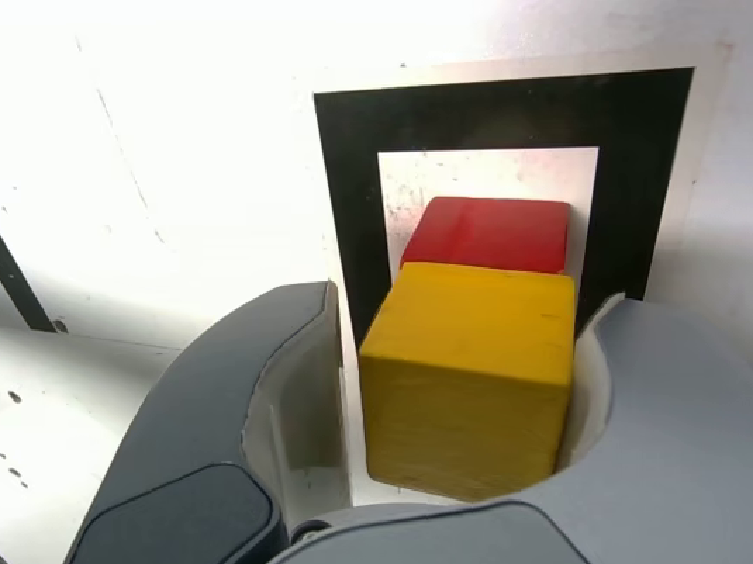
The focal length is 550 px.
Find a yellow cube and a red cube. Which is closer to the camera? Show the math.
Yellow cube: at (470, 377), depth ~ 10.0 cm
Red cube: at (491, 234), depth ~ 14.6 cm
Depths: 10.0 < 14.6
Closer to the camera: yellow cube
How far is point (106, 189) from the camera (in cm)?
21.5
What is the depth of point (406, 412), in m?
0.11
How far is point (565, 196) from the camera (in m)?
0.16
